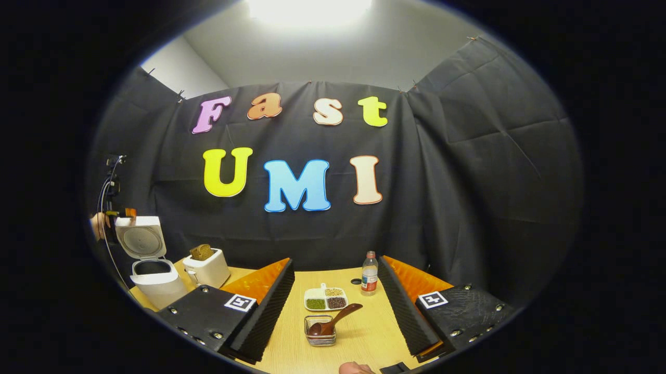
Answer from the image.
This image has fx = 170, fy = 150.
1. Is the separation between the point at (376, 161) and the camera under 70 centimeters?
No.
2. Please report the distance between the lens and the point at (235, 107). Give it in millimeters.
Around 832 millimeters.
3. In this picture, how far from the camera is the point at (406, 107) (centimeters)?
Close to 100.1 centimeters.
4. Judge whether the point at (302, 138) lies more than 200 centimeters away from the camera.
No.
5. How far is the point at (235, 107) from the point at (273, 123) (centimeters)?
Approximately 34.4 centimeters.
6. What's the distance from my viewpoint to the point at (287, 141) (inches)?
About 34.2 inches from the camera.
